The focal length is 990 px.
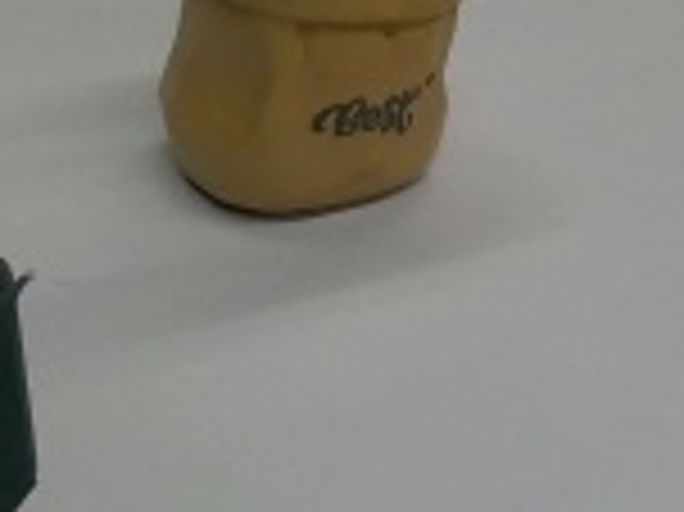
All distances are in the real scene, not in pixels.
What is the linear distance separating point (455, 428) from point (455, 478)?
15 millimetres

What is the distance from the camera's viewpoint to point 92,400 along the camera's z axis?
0.707 ft

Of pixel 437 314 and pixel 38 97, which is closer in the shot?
pixel 437 314

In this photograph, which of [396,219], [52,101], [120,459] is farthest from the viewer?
[52,101]

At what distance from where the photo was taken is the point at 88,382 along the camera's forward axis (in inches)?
8.64

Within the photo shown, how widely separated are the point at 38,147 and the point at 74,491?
0.135m

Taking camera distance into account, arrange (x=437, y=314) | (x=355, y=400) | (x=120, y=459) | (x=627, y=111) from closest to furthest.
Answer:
(x=120, y=459)
(x=355, y=400)
(x=437, y=314)
(x=627, y=111)

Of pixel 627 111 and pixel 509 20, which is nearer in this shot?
pixel 627 111

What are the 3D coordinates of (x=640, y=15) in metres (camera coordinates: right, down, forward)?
(0.141, -0.113, 0.452)

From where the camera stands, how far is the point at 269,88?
25.5 centimetres

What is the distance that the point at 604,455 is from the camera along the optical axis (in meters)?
0.217

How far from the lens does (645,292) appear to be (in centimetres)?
27.1

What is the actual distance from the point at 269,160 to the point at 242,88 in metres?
0.020

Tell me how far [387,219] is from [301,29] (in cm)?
6.5

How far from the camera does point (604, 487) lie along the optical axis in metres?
0.210

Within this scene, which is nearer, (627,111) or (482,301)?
(482,301)

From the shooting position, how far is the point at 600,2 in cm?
46.1

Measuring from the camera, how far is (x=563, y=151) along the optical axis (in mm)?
332

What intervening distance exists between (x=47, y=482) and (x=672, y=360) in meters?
0.152

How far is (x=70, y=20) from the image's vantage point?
0.374 m

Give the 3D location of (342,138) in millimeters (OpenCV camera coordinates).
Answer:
(1, -32, 267)

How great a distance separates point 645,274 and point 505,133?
0.083m

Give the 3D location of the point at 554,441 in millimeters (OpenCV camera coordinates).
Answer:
(48, 42, 219)
